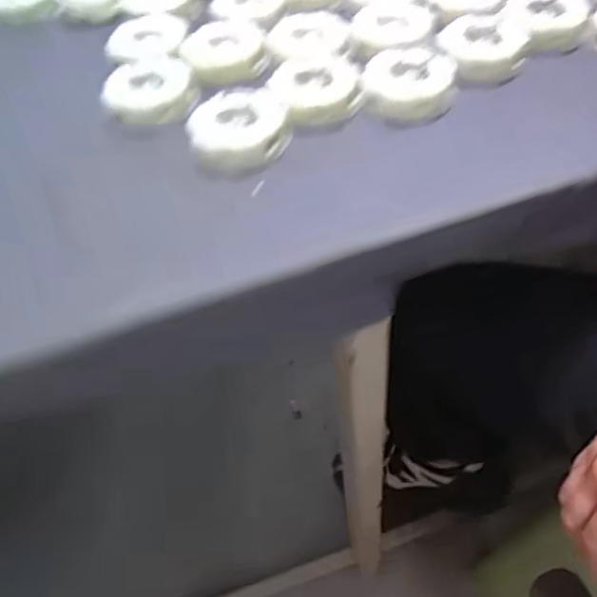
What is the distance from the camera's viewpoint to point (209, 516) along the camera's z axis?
36.82 inches

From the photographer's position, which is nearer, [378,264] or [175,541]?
[378,264]

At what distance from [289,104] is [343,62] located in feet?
0.18

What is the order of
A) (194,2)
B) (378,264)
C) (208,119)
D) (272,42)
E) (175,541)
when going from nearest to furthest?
(378,264)
(208,119)
(272,42)
(194,2)
(175,541)

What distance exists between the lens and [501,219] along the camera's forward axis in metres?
0.34

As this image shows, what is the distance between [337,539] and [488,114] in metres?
0.74

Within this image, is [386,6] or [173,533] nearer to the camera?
[386,6]

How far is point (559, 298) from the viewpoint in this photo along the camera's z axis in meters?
0.55

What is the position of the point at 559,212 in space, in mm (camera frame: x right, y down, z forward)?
(161, -53, 354)

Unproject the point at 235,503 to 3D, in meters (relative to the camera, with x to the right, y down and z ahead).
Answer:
(-0.104, 0.338, 0.950)

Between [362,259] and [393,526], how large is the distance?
0.65 m

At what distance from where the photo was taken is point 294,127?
37.9cm

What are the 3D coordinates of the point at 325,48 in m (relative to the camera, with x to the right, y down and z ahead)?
(0.020, -0.185, 0.426)

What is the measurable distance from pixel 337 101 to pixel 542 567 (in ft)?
1.68

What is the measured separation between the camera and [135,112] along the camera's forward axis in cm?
38.9

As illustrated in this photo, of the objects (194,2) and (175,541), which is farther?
(175,541)

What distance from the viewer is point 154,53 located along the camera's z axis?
1.398 feet

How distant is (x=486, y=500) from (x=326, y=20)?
705 millimetres

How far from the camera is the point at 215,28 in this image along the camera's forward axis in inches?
17.45

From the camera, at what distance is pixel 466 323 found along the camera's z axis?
0.59 m

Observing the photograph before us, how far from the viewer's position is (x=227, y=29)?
0.45 m

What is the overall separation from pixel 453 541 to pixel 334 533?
0.19 meters

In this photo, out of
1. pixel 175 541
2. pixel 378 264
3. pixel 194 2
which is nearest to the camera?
pixel 378 264
